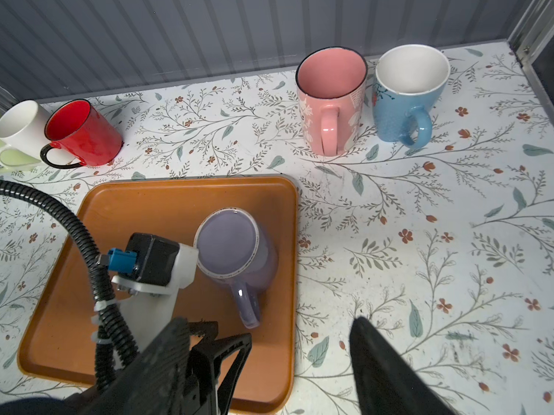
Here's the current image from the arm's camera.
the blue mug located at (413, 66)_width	0.071 metres
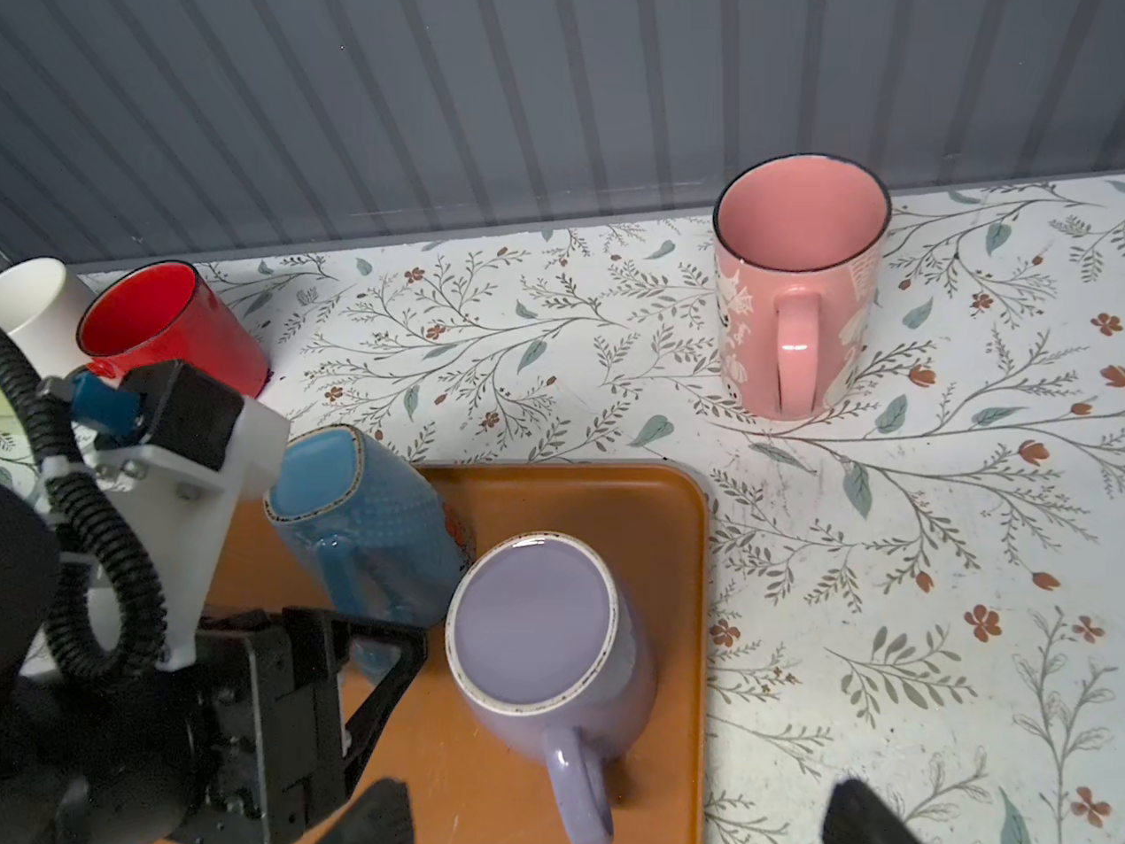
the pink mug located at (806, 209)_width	0.078 metres
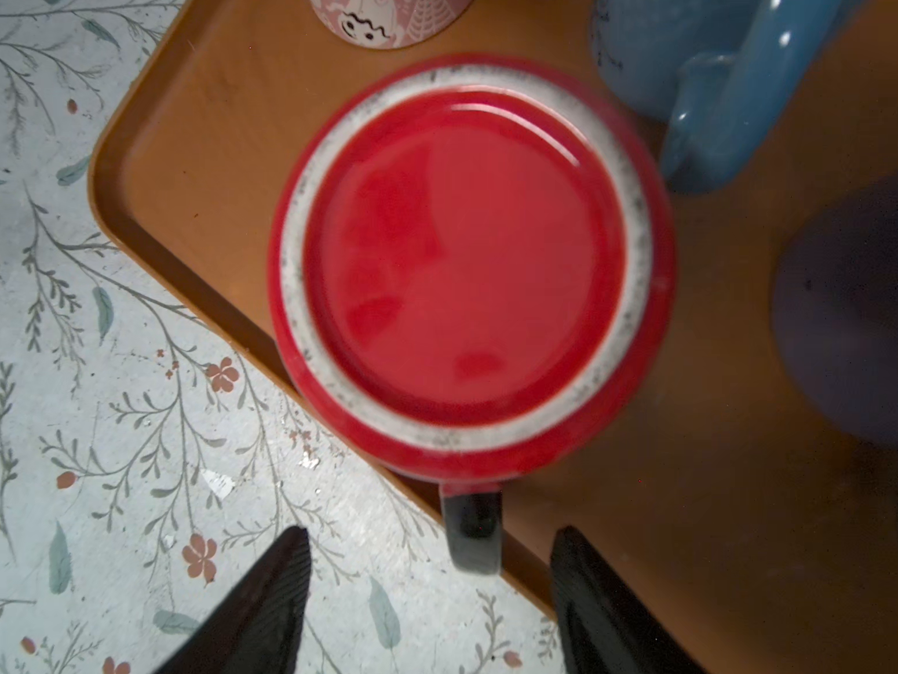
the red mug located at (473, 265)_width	0.076 metres
